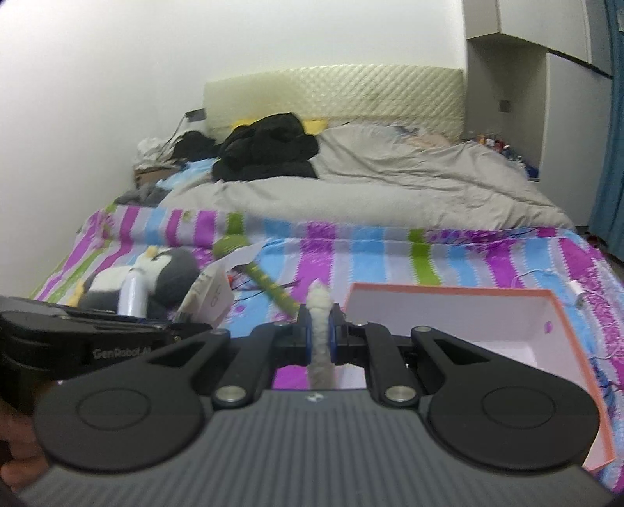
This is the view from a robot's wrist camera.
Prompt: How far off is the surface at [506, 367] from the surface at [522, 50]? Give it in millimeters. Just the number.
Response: 2171

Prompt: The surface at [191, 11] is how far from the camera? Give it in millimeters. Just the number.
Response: 1513

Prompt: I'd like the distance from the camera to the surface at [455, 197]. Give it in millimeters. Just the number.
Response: 784

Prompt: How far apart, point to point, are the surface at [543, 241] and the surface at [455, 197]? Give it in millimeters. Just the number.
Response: 298

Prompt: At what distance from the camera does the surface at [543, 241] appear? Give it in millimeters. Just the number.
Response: 579

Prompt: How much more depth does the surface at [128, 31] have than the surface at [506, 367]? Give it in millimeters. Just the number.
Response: 1232

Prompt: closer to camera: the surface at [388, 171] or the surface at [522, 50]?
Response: surface at [388, 171]

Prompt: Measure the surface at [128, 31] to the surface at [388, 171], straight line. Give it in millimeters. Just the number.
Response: 2025

